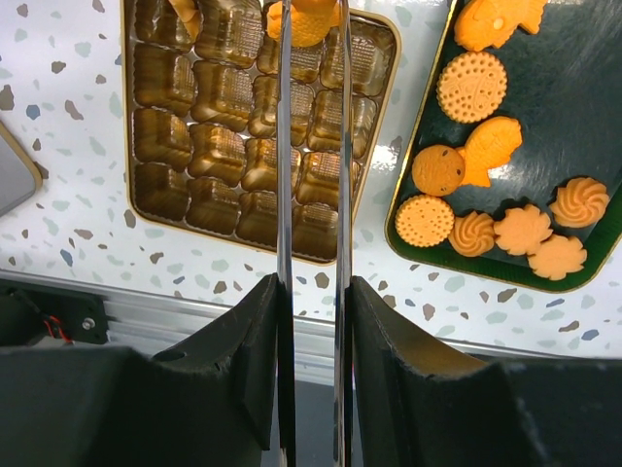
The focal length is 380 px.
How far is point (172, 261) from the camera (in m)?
0.399
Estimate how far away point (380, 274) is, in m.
0.372
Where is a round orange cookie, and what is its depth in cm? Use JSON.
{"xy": [424, 219], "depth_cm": 32.2}
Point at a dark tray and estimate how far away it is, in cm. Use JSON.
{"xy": [565, 68], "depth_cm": 27.0}
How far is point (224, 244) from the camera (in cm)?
38.0
